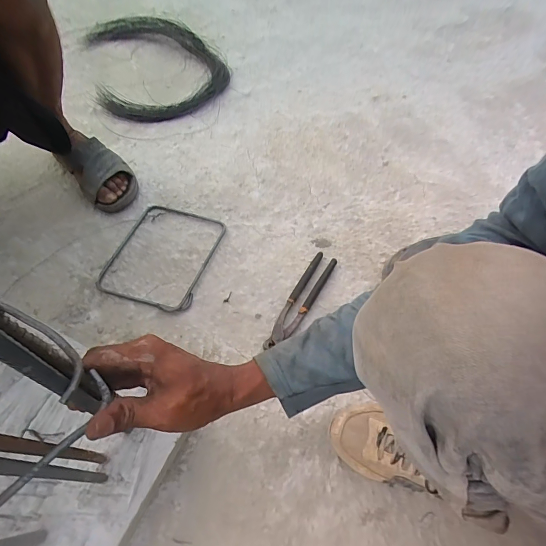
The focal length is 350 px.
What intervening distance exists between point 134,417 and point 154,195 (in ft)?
1.878

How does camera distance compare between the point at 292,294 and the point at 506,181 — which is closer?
the point at 292,294

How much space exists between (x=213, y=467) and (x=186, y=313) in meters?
0.240

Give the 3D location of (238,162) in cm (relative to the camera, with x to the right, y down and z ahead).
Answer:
(-8.1, -26.3, 83.9)

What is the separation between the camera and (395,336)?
183mm

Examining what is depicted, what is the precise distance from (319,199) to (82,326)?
0.526m

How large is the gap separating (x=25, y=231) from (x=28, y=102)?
0.964 ft

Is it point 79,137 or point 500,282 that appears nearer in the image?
point 500,282

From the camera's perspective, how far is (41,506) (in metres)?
0.412

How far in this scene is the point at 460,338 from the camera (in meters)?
0.155

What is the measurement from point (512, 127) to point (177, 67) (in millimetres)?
949

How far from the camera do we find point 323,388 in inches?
13.88

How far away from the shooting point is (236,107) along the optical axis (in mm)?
946

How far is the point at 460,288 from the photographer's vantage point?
0.167m

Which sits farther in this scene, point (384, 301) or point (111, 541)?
point (111, 541)

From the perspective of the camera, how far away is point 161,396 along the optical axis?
298mm

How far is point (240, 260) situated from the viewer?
687mm

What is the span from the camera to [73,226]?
0.704 meters

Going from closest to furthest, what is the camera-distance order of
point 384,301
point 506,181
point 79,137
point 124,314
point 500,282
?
1. point 500,282
2. point 384,301
3. point 124,314
4. point 79,137
5. point 506,181

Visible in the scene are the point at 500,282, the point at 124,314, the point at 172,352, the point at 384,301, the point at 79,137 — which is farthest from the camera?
the point at 79,137

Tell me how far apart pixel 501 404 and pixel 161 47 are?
4.184ft

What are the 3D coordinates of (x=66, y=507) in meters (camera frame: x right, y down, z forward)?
(-0.238, 0.270, 0.411)

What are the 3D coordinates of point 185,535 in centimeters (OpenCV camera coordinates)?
(-11.1, 33.5, 45.7)
